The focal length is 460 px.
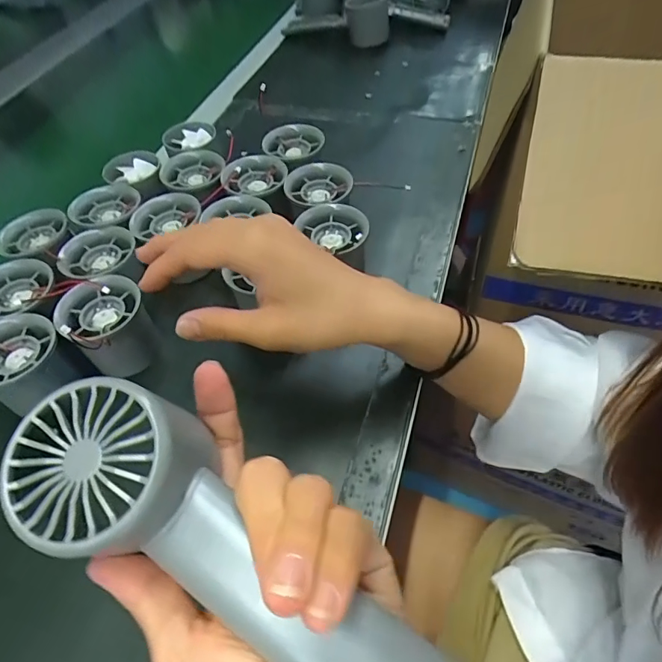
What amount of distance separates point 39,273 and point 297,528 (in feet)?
1.021

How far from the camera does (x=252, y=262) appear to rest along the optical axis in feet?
0.750

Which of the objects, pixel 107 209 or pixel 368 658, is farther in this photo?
pixel 107 209

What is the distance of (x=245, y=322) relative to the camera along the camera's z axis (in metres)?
0.237

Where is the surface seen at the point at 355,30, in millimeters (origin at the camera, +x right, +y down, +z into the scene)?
(34, -424, 653)

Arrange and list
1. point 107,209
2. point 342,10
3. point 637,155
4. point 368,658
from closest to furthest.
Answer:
point 368,658 < point 637,155 < point 107,209 < point 342,10

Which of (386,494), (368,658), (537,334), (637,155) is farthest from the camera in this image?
(637,155)

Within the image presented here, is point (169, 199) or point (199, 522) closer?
point (199, 522)

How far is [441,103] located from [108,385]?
0.530 m

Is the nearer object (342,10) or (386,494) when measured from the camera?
(386,494)

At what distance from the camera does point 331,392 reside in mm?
364

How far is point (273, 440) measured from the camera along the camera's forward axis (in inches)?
14.43

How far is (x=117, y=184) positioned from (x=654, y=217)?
45.3cm

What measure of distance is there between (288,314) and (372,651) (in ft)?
0.461

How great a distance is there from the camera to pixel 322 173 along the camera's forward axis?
39.1cm

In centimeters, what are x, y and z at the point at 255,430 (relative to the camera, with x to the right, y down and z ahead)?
(-5.9, 7.8, 36.4)

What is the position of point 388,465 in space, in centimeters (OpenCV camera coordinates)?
(3.5, 8.2, 28.2)

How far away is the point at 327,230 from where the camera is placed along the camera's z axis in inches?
14.02

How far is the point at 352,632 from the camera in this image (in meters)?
0.138

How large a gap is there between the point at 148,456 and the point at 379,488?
6.59 inches

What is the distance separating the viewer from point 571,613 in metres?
0.346

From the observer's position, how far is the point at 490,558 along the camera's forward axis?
403 millimetres

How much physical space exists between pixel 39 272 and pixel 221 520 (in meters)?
0.279
